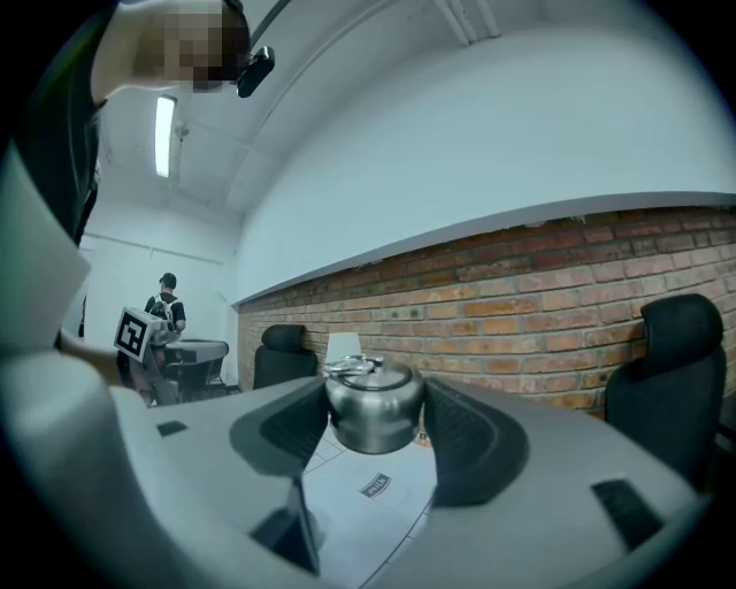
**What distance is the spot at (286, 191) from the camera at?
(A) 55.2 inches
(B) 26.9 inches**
(A) 55.2 inches

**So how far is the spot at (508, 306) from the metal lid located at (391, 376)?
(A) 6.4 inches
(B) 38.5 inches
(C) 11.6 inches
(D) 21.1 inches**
(D) 21.1 inches

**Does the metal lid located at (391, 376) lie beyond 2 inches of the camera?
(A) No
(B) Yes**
(B) Yes

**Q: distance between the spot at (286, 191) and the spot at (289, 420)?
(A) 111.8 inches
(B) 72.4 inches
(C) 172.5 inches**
(B) 72.4 inches

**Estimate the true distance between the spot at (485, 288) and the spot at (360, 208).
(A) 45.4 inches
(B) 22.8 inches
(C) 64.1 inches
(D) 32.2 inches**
(B) 22.8 inches

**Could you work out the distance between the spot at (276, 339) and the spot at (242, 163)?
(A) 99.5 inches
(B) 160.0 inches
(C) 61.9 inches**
(A) 99.5 inches

